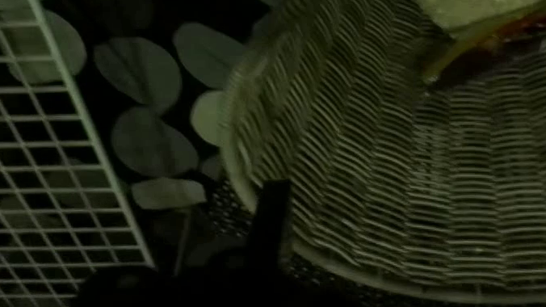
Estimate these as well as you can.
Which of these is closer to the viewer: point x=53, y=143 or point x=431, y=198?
point x=431, y=198
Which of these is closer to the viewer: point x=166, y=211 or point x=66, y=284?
point x=166, y=211
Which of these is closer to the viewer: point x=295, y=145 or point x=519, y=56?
point x=295, y=145
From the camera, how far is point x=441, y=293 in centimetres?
40.8
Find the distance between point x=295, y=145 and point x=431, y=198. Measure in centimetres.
12.7
